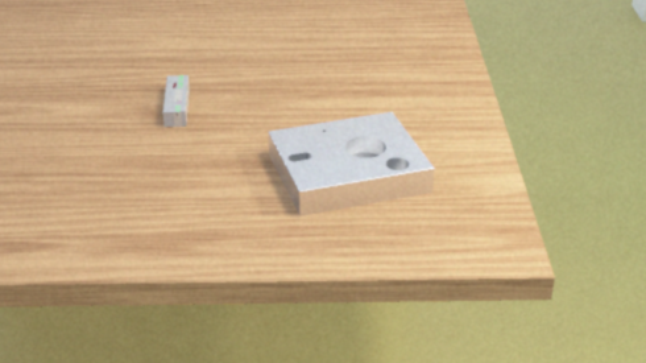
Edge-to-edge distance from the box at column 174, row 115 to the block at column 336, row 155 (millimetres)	116
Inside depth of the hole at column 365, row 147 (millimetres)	20
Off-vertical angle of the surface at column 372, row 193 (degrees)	0
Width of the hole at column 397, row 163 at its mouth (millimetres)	25
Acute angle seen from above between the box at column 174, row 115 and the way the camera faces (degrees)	4
